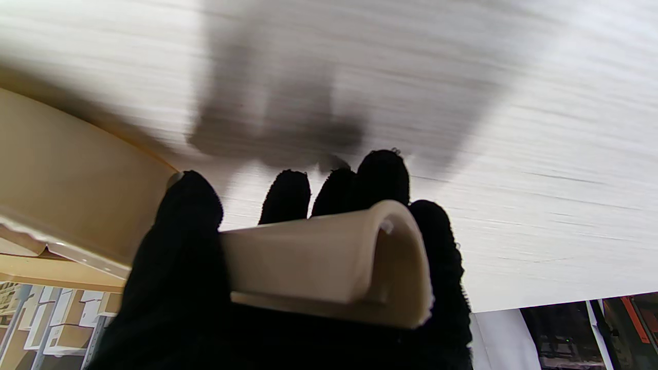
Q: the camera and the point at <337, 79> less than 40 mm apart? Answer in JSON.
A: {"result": false}
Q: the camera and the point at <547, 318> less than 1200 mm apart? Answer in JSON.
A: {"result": false}
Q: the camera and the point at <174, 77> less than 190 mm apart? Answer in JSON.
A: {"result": true}
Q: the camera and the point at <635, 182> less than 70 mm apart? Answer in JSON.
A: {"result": false}
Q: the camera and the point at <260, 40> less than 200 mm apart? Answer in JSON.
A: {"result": true}
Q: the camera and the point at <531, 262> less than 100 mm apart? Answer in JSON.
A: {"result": false}
